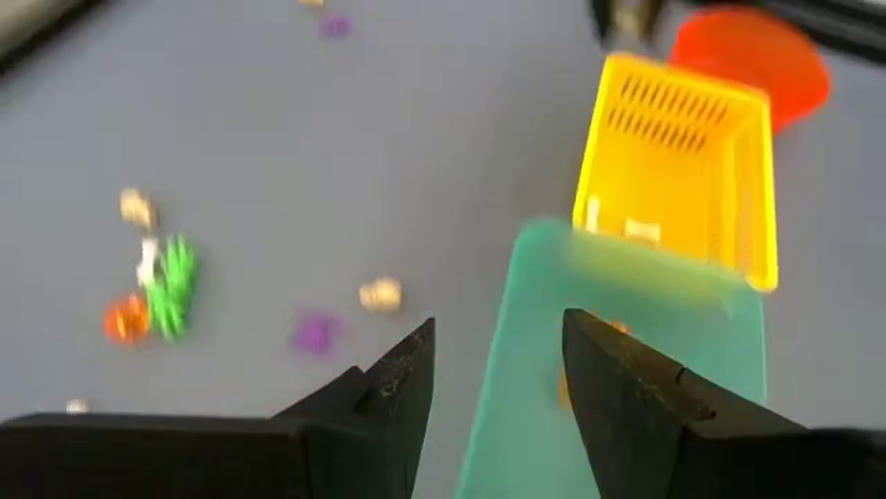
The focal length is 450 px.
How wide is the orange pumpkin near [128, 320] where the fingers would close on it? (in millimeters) 23 millimeters
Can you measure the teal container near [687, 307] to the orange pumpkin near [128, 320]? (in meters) 0.32 meters
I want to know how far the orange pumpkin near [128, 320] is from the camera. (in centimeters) 25 centimeters
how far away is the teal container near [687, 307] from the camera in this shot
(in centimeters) 26 centimeters
